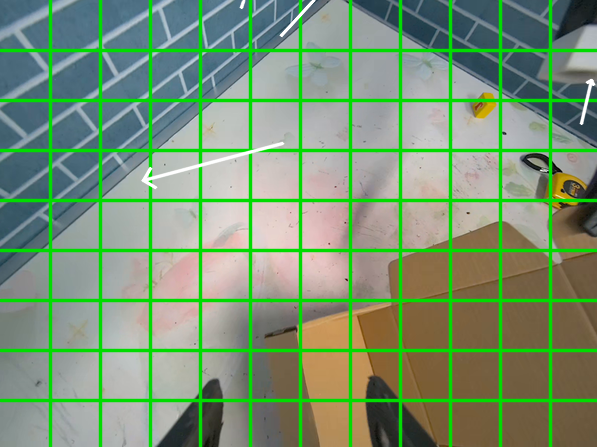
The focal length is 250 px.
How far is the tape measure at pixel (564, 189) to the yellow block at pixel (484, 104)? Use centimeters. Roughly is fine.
19
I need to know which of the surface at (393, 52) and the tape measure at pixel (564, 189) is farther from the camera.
surface at (393, 52)
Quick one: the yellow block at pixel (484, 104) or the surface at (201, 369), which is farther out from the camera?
yellow block at pixel (484, 104)
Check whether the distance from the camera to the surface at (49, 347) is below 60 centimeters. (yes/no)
Yes
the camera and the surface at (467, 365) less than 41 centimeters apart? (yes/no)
Yes
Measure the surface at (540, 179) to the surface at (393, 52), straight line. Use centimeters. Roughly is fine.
37
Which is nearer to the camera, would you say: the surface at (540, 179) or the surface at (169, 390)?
surface at (169, 390)
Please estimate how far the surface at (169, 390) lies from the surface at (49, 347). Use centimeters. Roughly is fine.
16
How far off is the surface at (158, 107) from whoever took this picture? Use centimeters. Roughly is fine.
42
